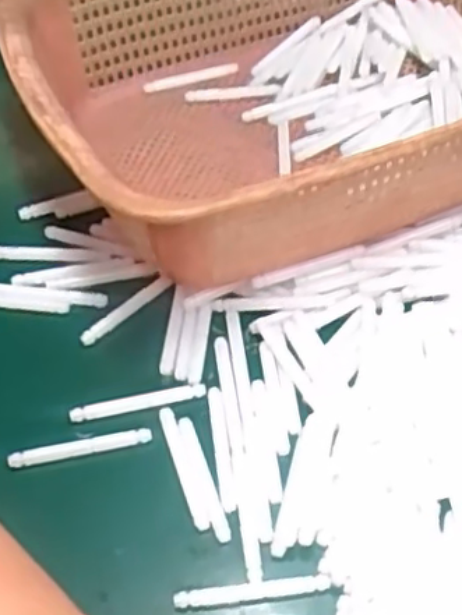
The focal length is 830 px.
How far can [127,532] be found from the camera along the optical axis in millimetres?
326

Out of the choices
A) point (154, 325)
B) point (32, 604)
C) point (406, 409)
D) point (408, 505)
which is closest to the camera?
point (32, 604)

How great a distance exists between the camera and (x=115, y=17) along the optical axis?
46.8cm

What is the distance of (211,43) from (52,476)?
27.9 cm

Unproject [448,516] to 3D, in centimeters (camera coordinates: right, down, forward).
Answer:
(8.5, 8.1, 31.1)

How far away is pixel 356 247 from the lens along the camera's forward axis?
39.7cm

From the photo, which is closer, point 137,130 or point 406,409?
point 406,409

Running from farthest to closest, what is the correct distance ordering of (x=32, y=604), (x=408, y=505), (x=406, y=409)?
(x=406, y=409), (x=408, y=505), (x=32, y=604)

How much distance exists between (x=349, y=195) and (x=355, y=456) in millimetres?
113

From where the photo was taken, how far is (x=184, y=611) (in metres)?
0.303

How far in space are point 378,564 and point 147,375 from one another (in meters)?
0.133

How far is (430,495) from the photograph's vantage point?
0.315 meters

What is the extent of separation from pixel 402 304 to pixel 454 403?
0.188 ft

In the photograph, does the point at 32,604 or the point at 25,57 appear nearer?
the point at 32,604

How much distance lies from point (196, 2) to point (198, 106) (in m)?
0.058

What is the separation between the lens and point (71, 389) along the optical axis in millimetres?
369

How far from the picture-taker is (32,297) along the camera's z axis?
1.324ft

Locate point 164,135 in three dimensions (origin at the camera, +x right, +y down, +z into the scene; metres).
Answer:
(-0.035, -0.092, 0.461)

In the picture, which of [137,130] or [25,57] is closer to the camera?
[25,57]

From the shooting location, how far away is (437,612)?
293mm

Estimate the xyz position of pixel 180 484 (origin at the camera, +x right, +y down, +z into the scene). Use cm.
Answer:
(-2.0, 7.3, 33.7)

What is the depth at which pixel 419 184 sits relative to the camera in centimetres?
37.6

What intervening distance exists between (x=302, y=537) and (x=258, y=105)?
0.863ft
